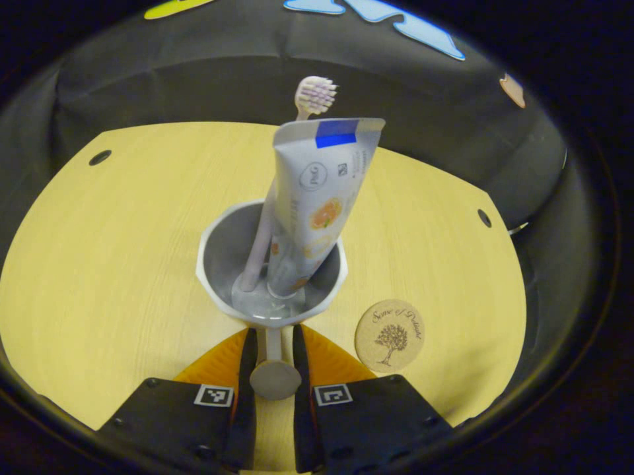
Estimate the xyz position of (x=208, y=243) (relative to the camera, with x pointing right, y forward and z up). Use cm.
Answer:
(-6.1, 10.8, -0.3)

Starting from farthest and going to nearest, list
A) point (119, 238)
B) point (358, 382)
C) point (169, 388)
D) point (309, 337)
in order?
point (119, 238), point (309, 337), point (358, 382), point (169, 388)

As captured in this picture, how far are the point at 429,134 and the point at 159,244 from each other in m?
0.536

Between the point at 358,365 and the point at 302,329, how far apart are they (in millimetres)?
54

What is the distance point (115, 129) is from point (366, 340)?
751 mm

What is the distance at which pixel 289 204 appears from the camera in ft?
0.270

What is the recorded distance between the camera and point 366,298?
0.710ft

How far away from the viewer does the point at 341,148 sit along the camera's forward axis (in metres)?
0.070

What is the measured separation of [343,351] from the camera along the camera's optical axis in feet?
0.355

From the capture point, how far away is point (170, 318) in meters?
0.146

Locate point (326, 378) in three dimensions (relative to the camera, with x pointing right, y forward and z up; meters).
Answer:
(0.009, 0.081, -0.077)

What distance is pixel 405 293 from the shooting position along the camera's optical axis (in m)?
0.233

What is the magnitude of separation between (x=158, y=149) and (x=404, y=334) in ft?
1.577

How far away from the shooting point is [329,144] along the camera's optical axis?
67 millimetres

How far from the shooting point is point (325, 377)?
0.082 m

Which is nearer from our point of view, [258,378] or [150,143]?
[258,378]

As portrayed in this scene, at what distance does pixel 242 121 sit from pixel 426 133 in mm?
400

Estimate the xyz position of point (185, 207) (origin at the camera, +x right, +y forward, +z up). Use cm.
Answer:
(-15.3, 21.3, 4.3)

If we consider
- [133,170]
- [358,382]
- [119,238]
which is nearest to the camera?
[358,382]

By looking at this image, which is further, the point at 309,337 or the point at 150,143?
the point at 150,143

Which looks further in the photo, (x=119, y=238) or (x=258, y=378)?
(x=119, y=238)

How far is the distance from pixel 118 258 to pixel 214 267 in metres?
0.151

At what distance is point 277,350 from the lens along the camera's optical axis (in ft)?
0.344
